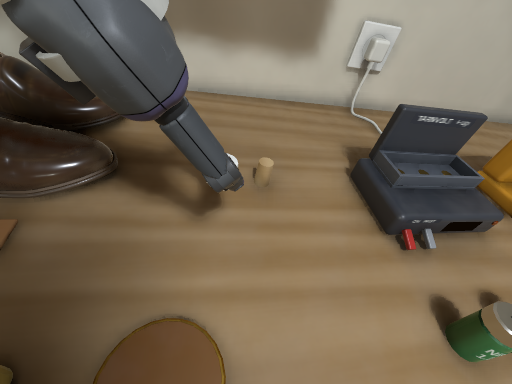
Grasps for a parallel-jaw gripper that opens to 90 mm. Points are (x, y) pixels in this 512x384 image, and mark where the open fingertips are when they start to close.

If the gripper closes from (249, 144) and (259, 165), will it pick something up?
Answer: No

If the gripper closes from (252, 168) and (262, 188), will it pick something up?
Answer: Yes

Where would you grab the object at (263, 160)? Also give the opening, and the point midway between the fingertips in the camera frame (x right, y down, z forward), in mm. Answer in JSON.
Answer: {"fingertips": [[247, 174], [277, 182]], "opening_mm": 43, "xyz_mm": [9, -19, 344]}

